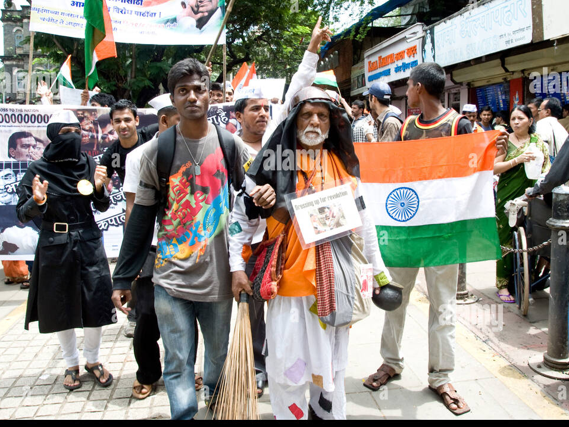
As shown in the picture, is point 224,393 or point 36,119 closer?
point 224,393

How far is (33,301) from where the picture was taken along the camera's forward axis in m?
3.58

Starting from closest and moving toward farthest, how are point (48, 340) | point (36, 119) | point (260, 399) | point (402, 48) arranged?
point (260, 399) → point (48, 340) → point (36, 119) → point (402, 48)

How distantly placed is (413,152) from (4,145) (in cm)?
504

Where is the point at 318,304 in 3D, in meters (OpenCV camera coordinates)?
(0.16, 0.43, 2.43)

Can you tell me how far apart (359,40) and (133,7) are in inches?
509

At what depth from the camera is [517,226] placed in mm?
4956

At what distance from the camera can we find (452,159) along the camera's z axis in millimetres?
3301

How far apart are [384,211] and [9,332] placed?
3716 millimetres

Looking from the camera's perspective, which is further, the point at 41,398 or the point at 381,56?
the point at 381,56

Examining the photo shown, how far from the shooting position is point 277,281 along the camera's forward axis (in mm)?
2446

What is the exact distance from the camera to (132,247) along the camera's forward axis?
8.89 ft

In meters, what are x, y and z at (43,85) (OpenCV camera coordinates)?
(-2.90, -1.54, 6.09)

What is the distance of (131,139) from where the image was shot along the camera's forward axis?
4199 millimetres

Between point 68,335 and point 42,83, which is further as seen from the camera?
point 42,83

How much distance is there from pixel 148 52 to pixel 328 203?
16070 millimetres

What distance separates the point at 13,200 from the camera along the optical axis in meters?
6.16

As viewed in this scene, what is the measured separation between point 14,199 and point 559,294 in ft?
19.1

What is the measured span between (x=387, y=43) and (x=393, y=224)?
1143cm

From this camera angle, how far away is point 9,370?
4.03 m

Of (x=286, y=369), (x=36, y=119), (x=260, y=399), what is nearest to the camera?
(x=286, y=369)

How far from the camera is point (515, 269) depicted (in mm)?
4931

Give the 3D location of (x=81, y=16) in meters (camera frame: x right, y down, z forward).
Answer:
(-2.75, -2.67, 6.80)
